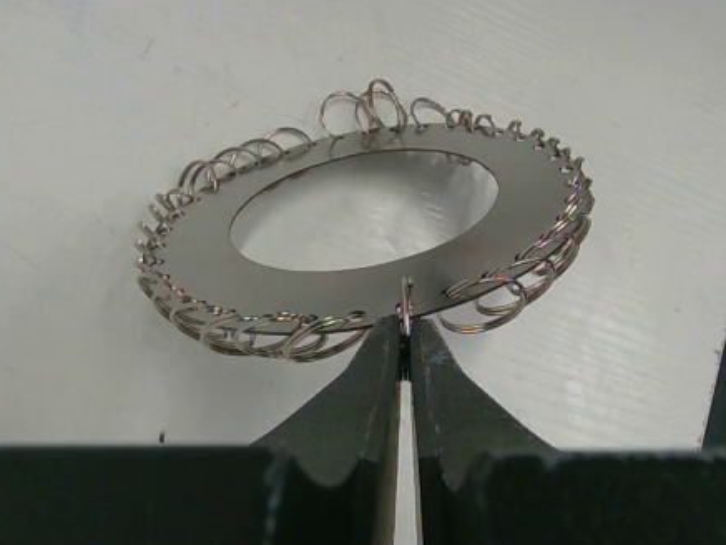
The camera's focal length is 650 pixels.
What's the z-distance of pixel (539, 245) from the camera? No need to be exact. 0.15 meters
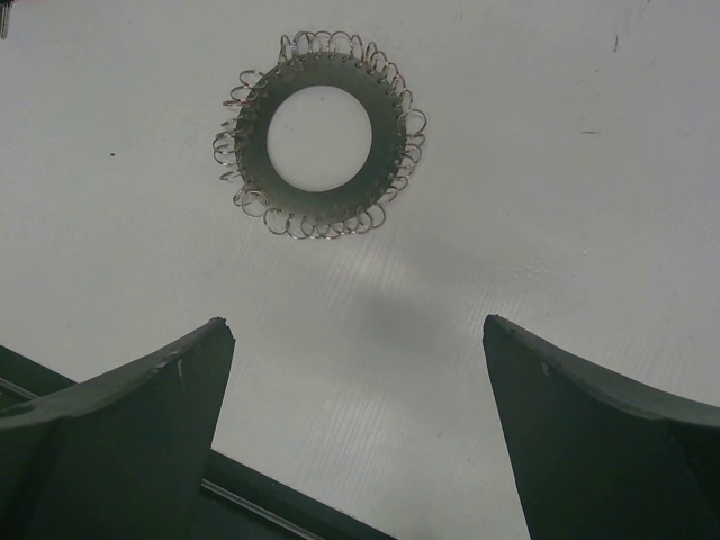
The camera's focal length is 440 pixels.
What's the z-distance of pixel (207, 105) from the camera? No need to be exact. 0.36 meters
